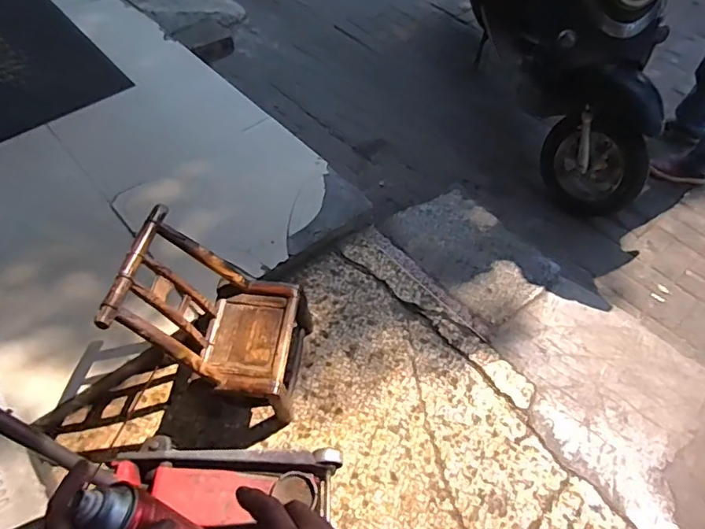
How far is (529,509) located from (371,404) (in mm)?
462

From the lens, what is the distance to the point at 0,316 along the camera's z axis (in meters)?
1.546

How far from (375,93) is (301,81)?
360 mm

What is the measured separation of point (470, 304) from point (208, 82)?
53.05 inches

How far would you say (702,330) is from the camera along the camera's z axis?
1706 mm

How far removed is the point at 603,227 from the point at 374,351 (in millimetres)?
998

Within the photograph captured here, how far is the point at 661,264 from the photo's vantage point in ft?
6.139

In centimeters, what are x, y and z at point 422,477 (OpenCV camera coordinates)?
(17.8, 53.7, 133.2)

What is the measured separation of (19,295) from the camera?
159.6cm

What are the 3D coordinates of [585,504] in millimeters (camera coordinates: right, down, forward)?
(569, 585, 1290)

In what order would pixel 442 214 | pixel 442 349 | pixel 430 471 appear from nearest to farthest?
pixel 430 471 < pixel 442 349 < pixel 442 214

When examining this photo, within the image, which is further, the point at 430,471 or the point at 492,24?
the point at 492,24

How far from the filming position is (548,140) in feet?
6.502

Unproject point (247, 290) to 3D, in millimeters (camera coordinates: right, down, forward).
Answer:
(-282, 71, 1420)

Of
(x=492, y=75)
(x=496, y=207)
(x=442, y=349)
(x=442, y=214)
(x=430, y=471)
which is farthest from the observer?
(x=492, y=75)

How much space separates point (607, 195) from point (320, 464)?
1.355 meters

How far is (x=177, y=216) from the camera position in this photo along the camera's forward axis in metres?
1.683

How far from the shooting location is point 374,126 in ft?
7.690

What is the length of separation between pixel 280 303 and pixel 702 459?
1.183 meters

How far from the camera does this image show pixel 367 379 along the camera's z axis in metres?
1.490

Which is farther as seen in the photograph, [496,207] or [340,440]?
[496,207]

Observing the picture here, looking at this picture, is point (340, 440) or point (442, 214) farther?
point (442, 214)

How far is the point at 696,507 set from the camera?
1297mm
